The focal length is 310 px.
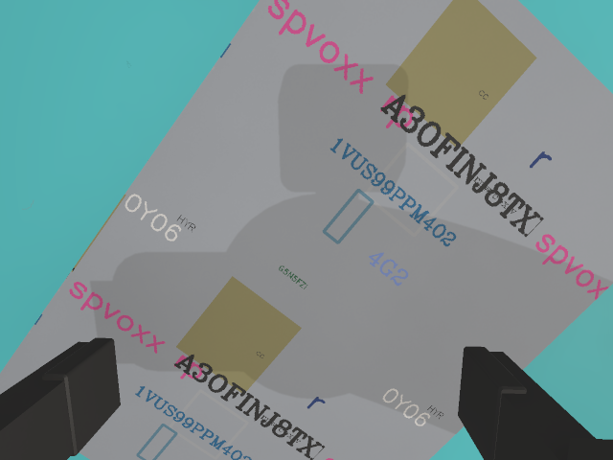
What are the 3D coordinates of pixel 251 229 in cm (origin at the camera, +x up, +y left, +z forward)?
(0.0, 2.0, 11.6)

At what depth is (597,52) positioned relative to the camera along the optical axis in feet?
0.42

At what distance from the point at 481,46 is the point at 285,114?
69 mm

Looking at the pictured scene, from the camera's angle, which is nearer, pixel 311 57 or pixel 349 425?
pixel 311 57

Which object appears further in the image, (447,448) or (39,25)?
(447,448)

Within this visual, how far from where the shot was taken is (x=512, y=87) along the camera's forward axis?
107mm

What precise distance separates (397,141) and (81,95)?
0.427 feet

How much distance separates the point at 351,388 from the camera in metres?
0.13

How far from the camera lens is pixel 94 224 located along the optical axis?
14.2cm

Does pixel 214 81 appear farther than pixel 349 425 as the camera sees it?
No

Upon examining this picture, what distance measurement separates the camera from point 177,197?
11.4cm

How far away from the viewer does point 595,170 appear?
0.11 metres

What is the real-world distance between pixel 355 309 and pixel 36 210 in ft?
0.48

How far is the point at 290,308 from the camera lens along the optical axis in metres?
0.12

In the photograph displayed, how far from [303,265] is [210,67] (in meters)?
0.09

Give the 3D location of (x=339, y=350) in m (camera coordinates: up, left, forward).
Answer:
(-0.048, -0.013, 0.125)

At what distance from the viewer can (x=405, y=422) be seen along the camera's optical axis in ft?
0.43
